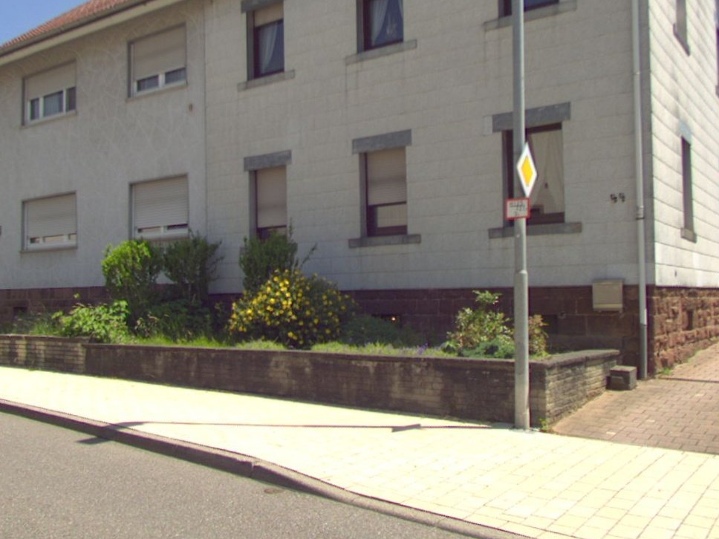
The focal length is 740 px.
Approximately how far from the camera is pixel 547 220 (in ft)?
36.7

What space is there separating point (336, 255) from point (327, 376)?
410 cm

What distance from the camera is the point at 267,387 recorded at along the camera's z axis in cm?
941

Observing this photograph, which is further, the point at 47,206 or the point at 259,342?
the point at 47,206

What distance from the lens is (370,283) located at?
1245 centimetres

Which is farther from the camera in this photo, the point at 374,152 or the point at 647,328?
the point at 374,152

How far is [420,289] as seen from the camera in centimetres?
1192

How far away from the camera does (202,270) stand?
1373 cm

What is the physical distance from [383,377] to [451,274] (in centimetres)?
349

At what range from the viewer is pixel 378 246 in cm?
1237

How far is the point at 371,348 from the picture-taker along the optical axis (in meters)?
9.39

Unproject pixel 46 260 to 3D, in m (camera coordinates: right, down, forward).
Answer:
(-7.57, -0.20, 17.26)

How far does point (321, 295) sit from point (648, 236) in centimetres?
442

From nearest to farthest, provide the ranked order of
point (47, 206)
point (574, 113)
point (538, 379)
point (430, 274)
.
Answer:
point (538, 379) → point (574, 113) → point (430, 274) → point (47, 206)

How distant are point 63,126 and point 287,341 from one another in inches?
383

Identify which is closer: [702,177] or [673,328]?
[673,328]

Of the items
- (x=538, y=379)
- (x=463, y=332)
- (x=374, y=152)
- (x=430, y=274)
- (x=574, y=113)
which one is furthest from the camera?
(x=374, y=152)

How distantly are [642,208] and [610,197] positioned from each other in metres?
0.47

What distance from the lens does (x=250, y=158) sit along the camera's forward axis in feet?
45.7

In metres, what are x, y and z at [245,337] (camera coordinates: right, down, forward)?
(-1.68, 0.97, 10.77)

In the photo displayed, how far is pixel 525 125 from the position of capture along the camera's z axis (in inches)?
440

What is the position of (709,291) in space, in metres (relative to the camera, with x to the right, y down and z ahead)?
(6.07, 0.38, 13.62)

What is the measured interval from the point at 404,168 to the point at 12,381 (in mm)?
6977
